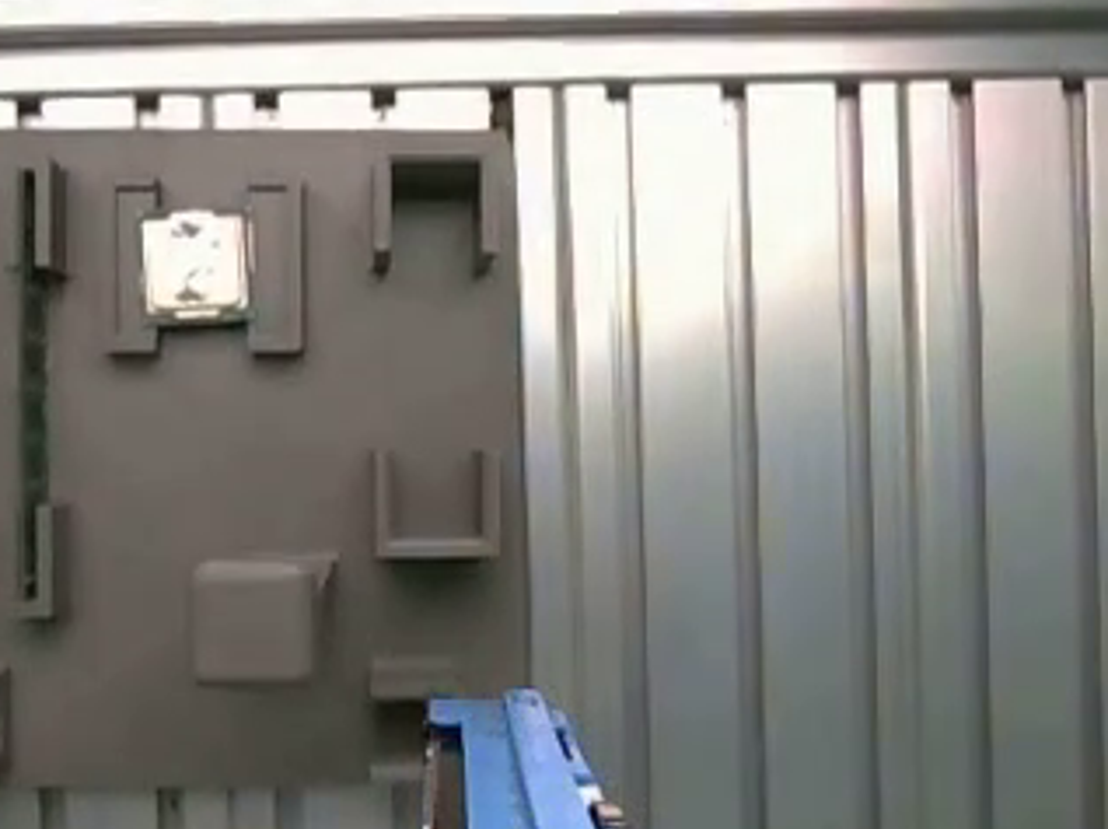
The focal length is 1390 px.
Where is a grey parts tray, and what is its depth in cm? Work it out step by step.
Location: (214, 522)
Edge pixels: (207, 134), (207, 785)
Size in pixels = 785 - 134 = 651 px
Physical size ~ 21.6 cm
Depth = focal length * physical size / size in pixels = 1390 * 21.6 / 651 = 46.1 cm
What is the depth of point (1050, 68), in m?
0.477
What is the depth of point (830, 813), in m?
0.478
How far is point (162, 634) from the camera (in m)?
0.460
